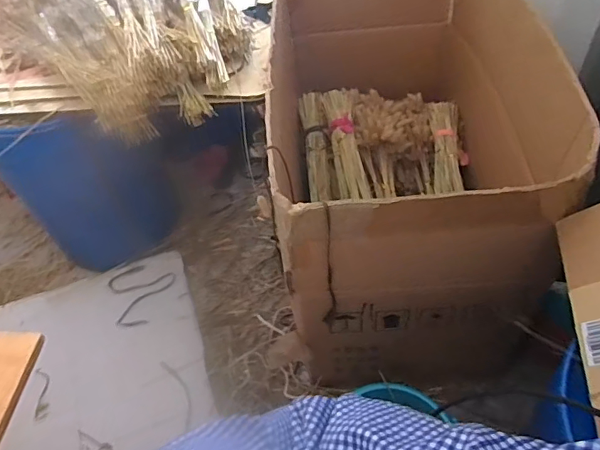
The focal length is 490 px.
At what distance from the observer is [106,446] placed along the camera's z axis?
99.6 cm

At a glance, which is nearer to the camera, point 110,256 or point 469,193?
point 469,193

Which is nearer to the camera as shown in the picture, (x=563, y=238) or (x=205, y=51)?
(x=563, y=238)

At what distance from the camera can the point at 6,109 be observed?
940 mm

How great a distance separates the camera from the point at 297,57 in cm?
126.7

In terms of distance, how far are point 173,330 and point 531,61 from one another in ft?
3.07

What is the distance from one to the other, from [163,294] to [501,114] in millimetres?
884

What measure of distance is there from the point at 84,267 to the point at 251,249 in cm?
46.4

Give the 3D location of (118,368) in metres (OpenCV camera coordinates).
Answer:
(-0.415, 0.328, 1.120)

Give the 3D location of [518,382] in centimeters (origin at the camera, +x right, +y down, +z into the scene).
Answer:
(41.7, 30.0, 93.2)

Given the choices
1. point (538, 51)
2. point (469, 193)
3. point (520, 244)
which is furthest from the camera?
point (538, 51)

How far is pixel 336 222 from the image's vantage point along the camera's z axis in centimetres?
62.4

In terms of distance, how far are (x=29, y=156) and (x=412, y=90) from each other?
0.95m

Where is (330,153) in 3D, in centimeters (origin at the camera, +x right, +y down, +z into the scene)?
(7.1, -16.9, 116.0)

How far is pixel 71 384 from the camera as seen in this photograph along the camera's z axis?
1.10m

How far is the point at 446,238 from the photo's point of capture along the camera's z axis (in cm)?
65.6

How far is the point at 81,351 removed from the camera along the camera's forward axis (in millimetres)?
1154

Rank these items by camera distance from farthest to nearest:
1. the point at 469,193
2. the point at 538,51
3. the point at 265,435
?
the point at 538,51 → the point at 469,193 → the point at 265,435

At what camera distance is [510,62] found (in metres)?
0.93

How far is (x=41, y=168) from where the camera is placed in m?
1.21

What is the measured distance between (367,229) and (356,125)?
0.57 meters

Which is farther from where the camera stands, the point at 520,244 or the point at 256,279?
the point at 256,279

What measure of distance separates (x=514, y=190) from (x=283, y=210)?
0.927 feet
